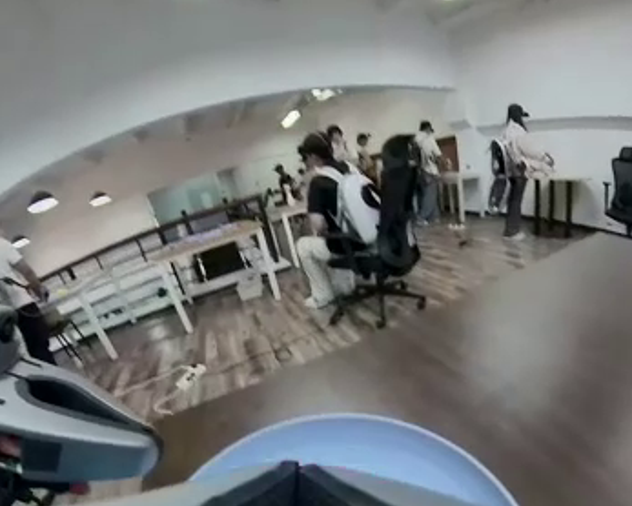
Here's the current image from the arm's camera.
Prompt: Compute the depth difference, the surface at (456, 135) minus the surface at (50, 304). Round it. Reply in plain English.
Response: 3.0 m behind.

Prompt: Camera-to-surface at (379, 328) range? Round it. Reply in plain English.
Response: The surface at (379, 328) sits about 1.8 m away.

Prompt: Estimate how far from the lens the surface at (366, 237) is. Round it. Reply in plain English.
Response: The camera is 1.8 m from the surface at (366, 237).

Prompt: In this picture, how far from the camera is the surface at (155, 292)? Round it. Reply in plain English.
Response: It's 3.4 m away.

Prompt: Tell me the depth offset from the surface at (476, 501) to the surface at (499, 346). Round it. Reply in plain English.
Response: 0.2 m more distance.

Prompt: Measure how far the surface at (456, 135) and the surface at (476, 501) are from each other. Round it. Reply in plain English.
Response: Around 5.9 m.

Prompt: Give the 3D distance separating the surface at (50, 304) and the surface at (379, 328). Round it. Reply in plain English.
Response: Approximately 3.0 m.

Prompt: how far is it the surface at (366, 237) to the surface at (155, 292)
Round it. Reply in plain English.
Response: I get 3.0 m.

